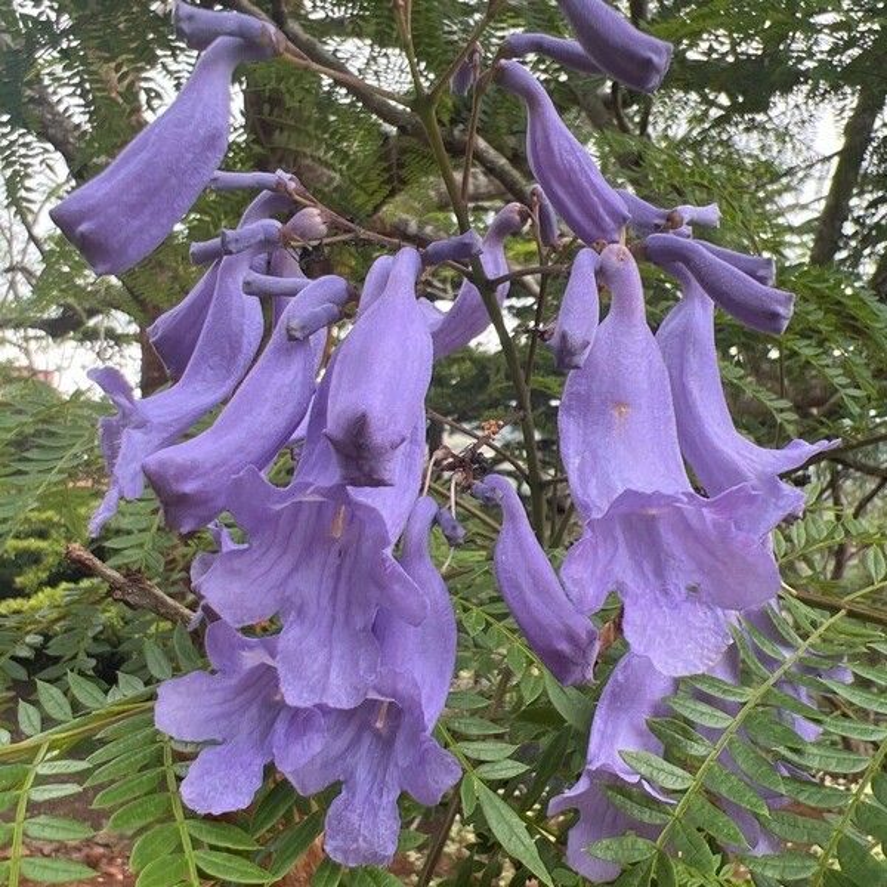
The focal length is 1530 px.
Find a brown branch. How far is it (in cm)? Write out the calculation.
Location: (129, 587)
Opposite edges: (65, 550), (189, 621)
Apparent size = √((189 - 65)² + (621 - 550)²) = 143 px
True size ≈ 2.0 cm
Depth = focal length × true size / apparent size = 1530 × 2.0 / 143 = 21.4 cm
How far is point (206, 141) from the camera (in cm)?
18.3
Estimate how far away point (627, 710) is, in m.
0.19
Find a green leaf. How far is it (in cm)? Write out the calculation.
Location: (510, 833)
Opposite edges: (475, 779), (550, 886)
Apparent size = √((550 - 475)² + (886 - 779)²) = 131 px
True size ≈ 1.5 cm
Depth = focal length × true size / apparent size = 1530 × 1.5 / 131 = 17.5 cm
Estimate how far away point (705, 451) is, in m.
0.19
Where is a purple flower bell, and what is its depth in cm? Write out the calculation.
Location: (651, 500)
Opposite edges: (603, 252), (701, 668)
Apparent size = √((701 - 603)² + (668 - 252)²) = 427 px
True size ≈ 5.1 cm
Depth = focal length × true size / apparent size = 1530 × 5.1 / 427 = 18.3 cm
